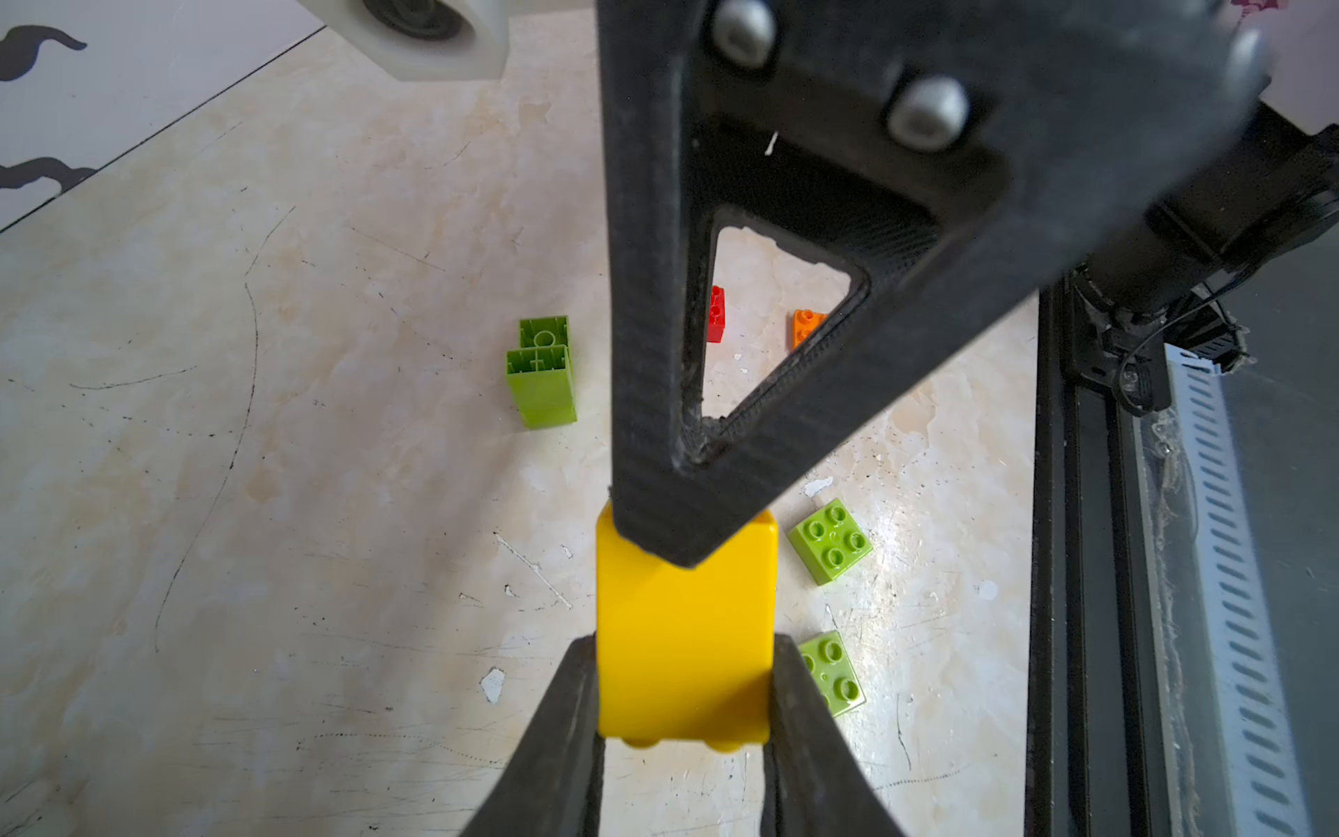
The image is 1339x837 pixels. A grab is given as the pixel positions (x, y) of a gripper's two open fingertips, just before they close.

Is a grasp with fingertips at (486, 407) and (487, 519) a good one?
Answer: No

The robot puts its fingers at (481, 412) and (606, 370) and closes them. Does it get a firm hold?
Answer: Yes

